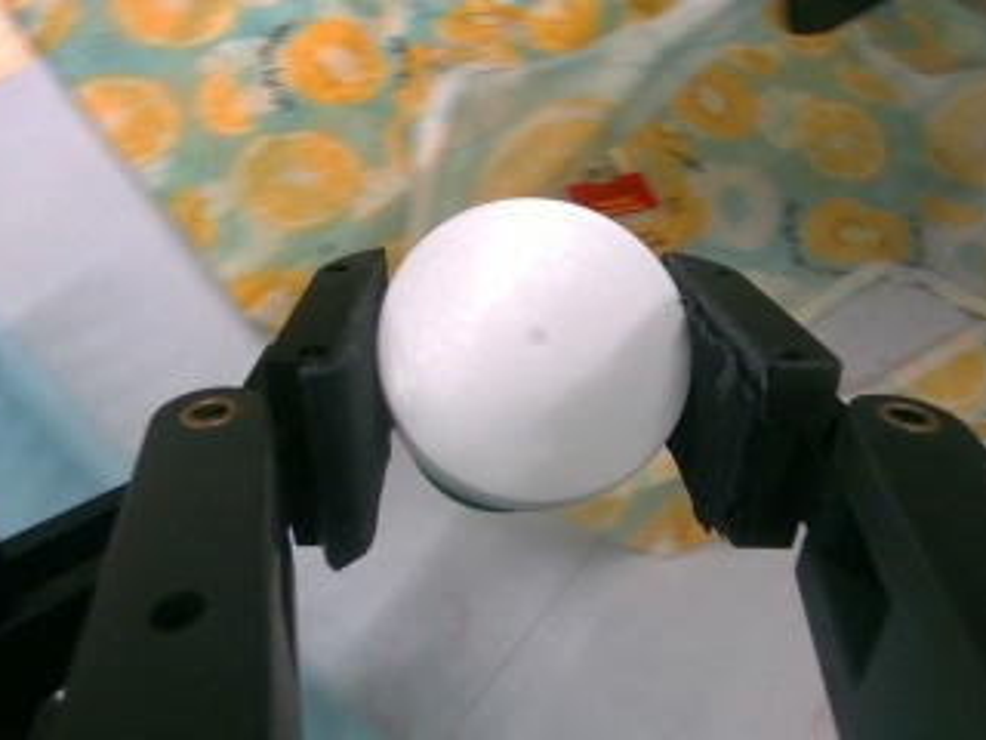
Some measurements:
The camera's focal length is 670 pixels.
Prompt: Determine whether the smooth white ball at x=534, y=343 is wider than 2 centimetres. (Y/N)
Response: Y

